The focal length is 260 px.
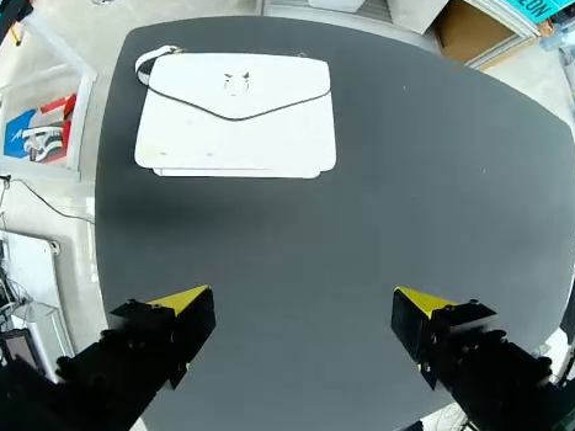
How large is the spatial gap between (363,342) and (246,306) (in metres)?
0.172

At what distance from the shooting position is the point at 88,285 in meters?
0.953

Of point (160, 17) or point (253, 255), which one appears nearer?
point (253, 255)

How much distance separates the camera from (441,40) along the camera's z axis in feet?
3.288

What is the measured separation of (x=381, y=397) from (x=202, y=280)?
0.343m

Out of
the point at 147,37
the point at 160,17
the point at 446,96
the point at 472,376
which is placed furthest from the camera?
the point at 160,17

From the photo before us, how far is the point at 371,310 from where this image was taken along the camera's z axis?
325 millimetres

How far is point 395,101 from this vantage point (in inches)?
12.65

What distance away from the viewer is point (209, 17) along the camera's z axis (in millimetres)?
282

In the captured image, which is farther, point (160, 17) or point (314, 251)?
point (160, 17)

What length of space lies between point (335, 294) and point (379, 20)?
1335mm

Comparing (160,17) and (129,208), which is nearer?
(129,208)

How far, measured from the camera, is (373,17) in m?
0.982

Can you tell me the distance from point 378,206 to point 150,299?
0.316m

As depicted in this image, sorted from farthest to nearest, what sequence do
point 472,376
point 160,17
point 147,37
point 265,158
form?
1. point 160,17
2. point 147,37
3. point 265,158
4. point 472,376

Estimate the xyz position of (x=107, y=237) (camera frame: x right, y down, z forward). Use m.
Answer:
(-0.230, 0.030, 0.276)

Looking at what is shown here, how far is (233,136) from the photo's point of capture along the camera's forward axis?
232 millimetres

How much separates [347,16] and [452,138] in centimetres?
105.9

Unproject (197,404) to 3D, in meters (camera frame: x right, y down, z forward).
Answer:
(-0.138, 0.284, 0.298)

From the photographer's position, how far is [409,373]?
0.342 meters

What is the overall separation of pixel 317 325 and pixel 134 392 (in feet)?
0.966

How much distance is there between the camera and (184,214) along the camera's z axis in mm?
289

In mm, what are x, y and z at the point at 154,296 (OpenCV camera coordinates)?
(-168, 102, 287)
